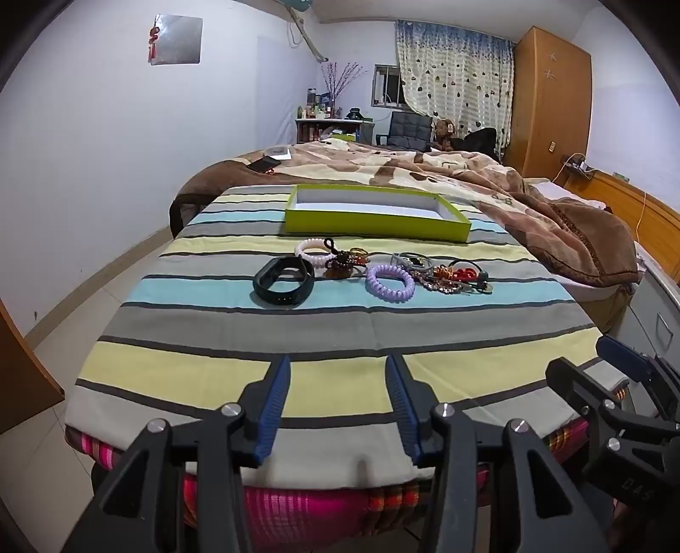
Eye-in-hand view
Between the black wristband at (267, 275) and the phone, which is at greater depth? Probably the phone.
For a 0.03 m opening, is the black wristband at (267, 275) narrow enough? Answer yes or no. No
